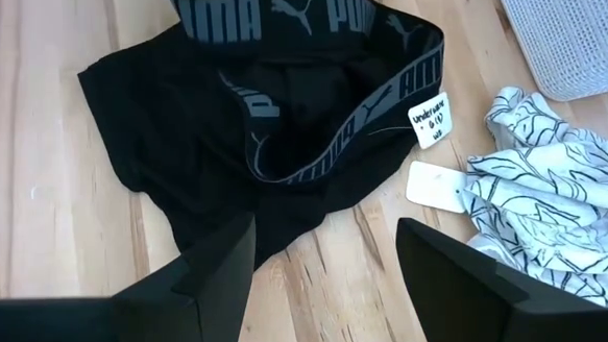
distance from camera to point (209, 129) (cm)? Reply in plain English. -> Approximately 21.9 centimeters.
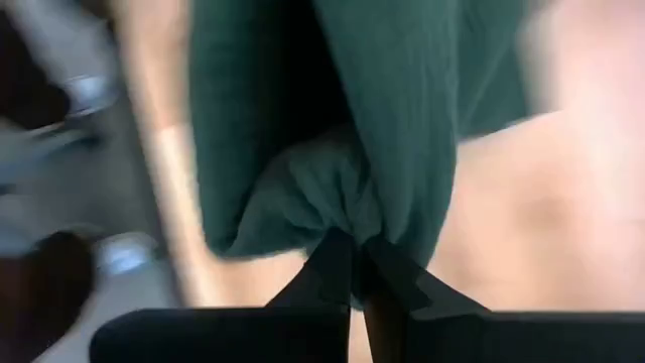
distance from camera to point (550, 61) (cm)? Reply in plain English. -> Approximately 29.1 centimeters.
